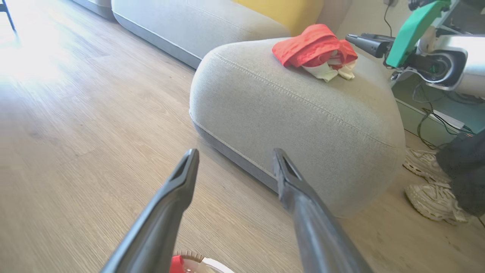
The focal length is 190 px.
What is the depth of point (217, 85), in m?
0.49
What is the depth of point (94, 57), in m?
0.93
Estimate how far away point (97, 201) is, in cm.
45.2
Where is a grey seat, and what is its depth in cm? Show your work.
Location: (287, 109)
Edge pixels: (196, 70), (404, 159)
Span in the image = √((404 - 196)² + (159 - 70)²) = 226 px
True span ≈ 54.2 cm
Distance = focal length × true span / span in the image = 190 × 54.2 / 226 = 45.6 cm
